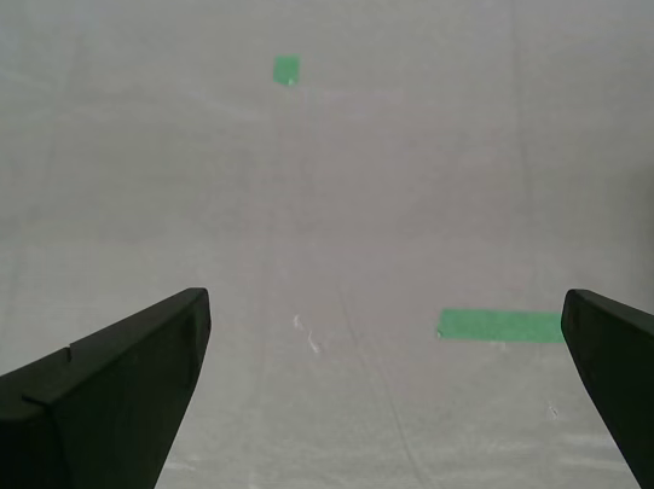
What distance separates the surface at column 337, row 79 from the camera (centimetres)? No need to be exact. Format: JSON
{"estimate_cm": 35}
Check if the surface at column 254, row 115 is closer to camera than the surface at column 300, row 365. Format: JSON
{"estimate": false}
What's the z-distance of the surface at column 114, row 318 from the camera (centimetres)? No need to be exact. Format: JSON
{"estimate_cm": 31}
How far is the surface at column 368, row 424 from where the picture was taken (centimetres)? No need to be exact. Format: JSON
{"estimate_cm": 28}
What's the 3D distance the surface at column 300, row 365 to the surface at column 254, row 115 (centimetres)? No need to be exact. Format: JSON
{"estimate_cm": 18}
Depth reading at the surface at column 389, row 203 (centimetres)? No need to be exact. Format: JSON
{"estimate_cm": 32}
